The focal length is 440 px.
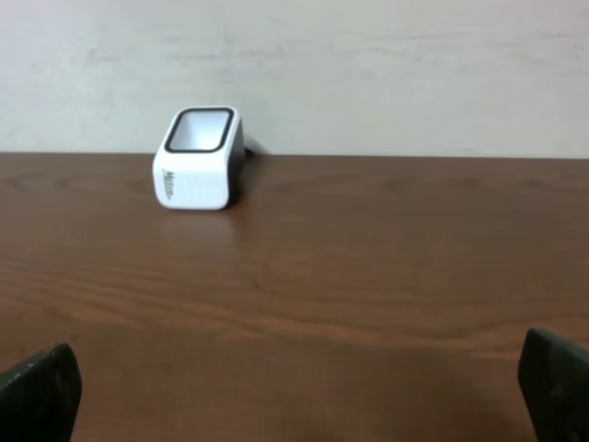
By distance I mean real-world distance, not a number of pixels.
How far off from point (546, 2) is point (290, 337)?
447 mm

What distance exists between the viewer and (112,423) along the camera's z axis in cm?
27.7

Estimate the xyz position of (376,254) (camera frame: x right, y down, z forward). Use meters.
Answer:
(0.077, 0.031, 0.412)

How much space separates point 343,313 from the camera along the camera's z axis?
0.349 metres

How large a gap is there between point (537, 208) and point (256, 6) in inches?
15.50

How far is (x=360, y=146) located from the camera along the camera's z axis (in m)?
0.597

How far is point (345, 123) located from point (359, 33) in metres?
0.114

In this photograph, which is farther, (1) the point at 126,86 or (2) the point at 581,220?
(1) the point at 126,86

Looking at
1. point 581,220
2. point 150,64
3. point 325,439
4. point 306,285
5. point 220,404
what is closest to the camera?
point 325,439

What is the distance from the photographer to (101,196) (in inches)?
21.68

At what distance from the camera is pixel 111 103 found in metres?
0.628

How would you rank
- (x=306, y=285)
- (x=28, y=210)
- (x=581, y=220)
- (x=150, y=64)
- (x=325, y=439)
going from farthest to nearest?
(x=150, y=64) → (x=28, y=210) → (x=581, y=220) → (x=306, y=285) → (x=325, y=439)

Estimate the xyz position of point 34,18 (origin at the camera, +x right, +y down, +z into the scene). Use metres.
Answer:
(-0.351, -0.274, 0.579)

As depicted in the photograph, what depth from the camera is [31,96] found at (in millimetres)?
645

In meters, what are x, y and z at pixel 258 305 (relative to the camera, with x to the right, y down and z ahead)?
(-0.030, 0.070, 0.362)

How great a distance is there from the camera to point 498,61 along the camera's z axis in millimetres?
509

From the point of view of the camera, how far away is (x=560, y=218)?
44.2 centimetres

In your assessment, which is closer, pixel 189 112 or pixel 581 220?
pixel 581 220

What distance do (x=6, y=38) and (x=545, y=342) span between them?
0.742 meters

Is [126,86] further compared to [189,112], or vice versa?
[126,86]

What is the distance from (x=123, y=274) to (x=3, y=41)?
0.439 m

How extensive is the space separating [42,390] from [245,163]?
538 millimetres

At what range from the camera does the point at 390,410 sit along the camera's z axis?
0.273m
